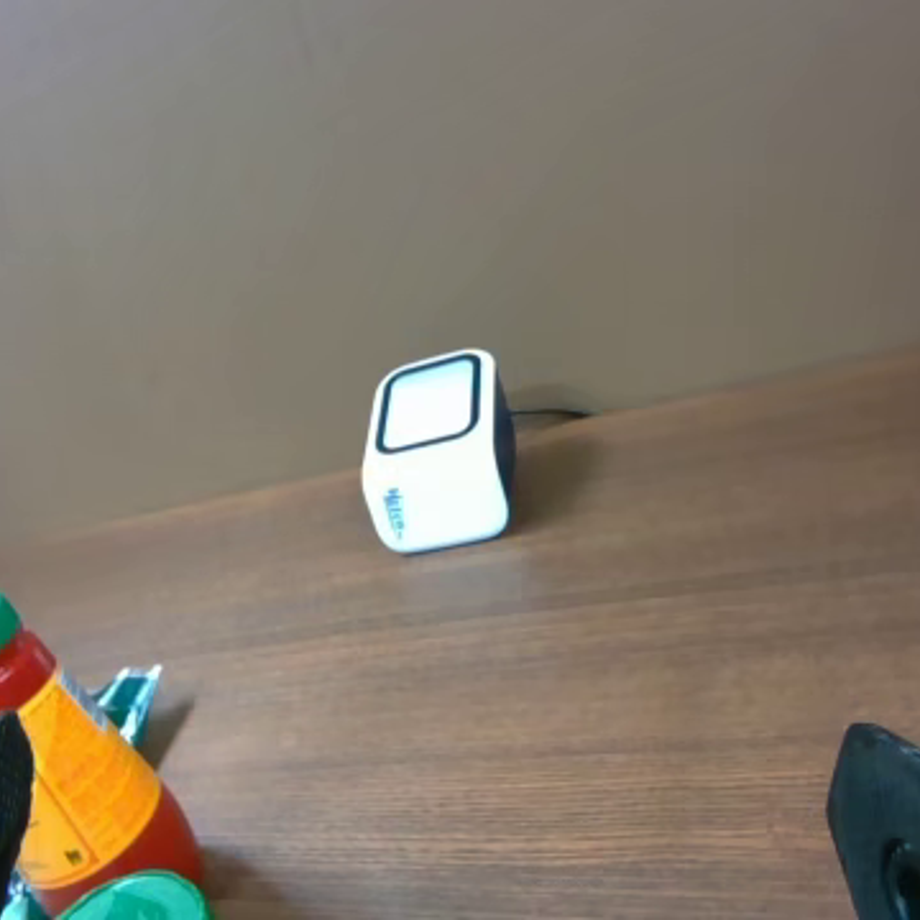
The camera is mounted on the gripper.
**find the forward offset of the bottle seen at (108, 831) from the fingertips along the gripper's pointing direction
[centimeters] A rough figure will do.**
15

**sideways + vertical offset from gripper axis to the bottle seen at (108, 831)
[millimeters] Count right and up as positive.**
(-122, -185)

